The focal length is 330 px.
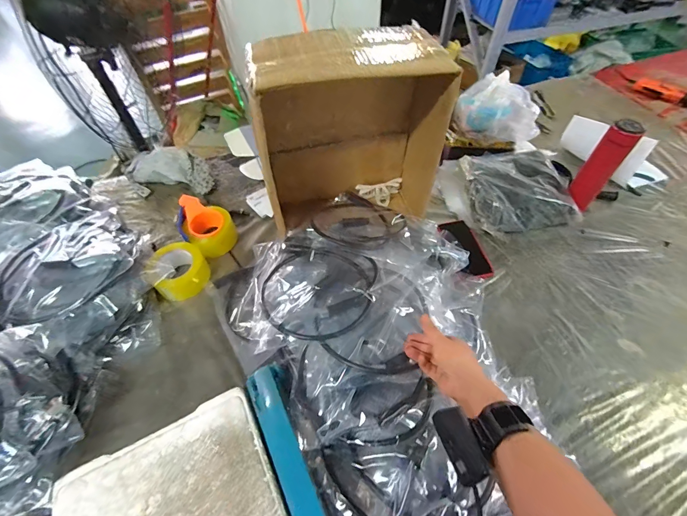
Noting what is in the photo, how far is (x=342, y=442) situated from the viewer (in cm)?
47.3

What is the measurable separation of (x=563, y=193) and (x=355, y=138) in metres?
0.539

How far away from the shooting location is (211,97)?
1.864 metres

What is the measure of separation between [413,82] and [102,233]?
0.720 metres

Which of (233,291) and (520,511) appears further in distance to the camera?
(233,291)

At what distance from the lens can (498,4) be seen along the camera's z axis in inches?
80.30

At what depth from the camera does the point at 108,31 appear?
1.007 meters

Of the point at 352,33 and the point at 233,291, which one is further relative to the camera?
the point at 233,291

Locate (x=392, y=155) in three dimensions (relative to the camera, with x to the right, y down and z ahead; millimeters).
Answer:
(124, -258, 843)

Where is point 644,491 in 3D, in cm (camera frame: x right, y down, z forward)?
(48.0, 37.2, 53.3)

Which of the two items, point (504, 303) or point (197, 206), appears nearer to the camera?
point (504, 303)

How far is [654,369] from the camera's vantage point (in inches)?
25.22

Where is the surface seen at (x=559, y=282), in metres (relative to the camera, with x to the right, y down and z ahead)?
(0.493, 0.057, 0.764)

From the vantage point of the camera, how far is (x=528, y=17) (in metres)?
2.103

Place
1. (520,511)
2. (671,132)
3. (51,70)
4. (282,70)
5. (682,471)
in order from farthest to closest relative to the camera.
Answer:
(671,132) > (51,70) > (682,471) > (282,70) > (520,511)

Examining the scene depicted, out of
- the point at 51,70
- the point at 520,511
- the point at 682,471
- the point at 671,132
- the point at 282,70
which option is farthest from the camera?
the point at 671,132

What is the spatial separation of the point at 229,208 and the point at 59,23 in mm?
691

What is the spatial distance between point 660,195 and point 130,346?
4.522ft

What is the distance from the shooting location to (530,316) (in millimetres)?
713

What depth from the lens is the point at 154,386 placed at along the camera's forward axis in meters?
0.608

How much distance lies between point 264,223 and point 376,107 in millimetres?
392

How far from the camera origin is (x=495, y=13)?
2.094m

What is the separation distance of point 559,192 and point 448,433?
733mm
